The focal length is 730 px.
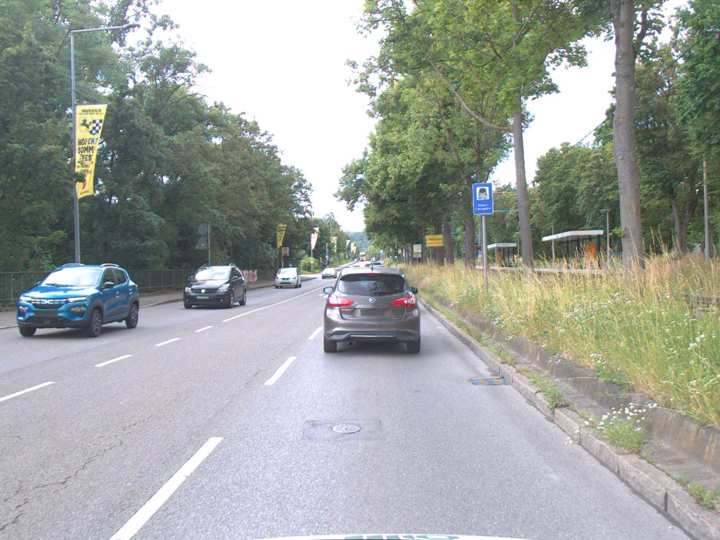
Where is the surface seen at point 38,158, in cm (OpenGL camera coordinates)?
(-1070, 353, -2421)

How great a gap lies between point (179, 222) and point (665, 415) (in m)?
36.5

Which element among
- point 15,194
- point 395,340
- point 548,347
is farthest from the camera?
point 15,194

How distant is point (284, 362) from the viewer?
39.3 feet

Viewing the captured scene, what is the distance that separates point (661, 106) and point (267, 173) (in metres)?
35.6

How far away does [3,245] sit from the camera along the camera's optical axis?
2464cm

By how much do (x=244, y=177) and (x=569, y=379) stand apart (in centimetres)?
5123

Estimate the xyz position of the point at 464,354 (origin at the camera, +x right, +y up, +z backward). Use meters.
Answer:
(1.87, -1.45, -12.98)

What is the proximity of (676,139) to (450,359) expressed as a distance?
34698 millimetres

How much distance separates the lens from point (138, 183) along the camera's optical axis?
121 feet

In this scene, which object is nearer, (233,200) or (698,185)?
(698,185)

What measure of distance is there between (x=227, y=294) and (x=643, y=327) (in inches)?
816

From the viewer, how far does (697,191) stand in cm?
4193

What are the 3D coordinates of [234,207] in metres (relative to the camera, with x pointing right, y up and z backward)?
(-8.66, 4.13, -50.31)

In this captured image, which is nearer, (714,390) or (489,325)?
(714,390)

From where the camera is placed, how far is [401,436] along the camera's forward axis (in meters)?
6.81

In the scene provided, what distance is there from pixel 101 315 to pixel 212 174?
26774 mm

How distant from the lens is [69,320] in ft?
51.1

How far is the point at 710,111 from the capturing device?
31027 mm

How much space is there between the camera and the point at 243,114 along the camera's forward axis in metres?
59.1

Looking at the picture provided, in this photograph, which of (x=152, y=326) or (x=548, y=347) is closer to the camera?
(x=548, y=347)

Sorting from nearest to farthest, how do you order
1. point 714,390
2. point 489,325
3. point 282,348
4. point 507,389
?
1. point 714,390
2. point 507,389
3. point 282,348
4. point 489,325

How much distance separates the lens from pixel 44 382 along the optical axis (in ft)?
31.3
